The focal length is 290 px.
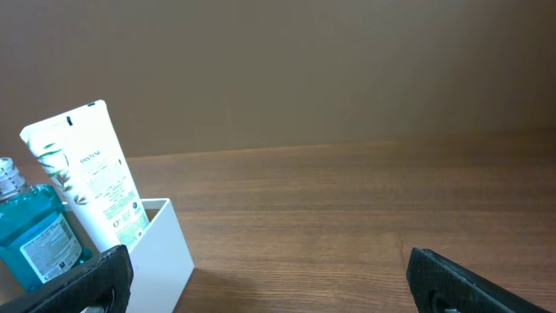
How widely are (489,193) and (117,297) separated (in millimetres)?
464

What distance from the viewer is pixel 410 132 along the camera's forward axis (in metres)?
0.58

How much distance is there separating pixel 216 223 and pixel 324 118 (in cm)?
30.4

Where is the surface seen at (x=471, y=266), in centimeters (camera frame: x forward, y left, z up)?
(29.9, -20.1, -11.4)

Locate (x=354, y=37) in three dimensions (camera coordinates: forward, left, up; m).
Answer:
(0.511, -0.136, 0.213)

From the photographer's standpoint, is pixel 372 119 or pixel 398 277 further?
pixel 372 119

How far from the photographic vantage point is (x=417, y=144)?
0.56 meters

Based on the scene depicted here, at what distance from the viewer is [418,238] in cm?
34.4

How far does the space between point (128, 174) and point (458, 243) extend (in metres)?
0.36

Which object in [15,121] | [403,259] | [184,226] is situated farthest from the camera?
[15,121]

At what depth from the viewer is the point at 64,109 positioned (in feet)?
2.19

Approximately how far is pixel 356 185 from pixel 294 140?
0.20 metres

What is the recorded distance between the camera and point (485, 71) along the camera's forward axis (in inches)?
20.04

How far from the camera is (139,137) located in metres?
0.68

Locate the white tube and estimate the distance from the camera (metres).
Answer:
(88, 173), 0.246 metres

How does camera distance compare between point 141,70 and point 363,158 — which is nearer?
point 363,158

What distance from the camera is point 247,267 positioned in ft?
1.12

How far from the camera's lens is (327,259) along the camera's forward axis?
13.18 inches
